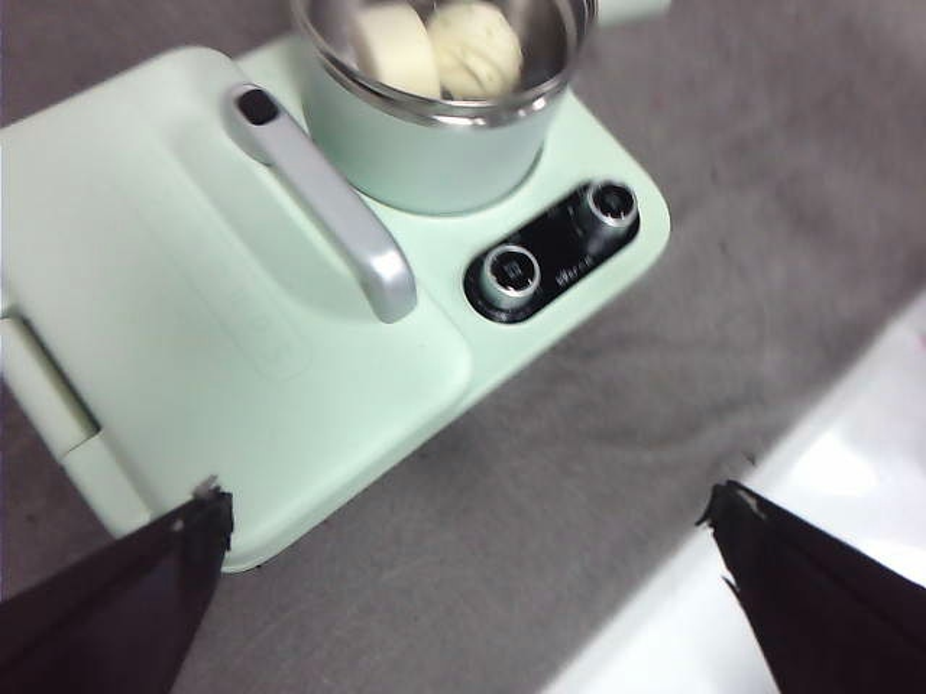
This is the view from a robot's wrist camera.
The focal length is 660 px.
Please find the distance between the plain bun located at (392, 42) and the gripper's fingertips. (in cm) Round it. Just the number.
30
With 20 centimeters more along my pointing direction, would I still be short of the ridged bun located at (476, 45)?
Yep
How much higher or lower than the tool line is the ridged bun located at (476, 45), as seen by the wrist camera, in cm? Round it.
up by 10
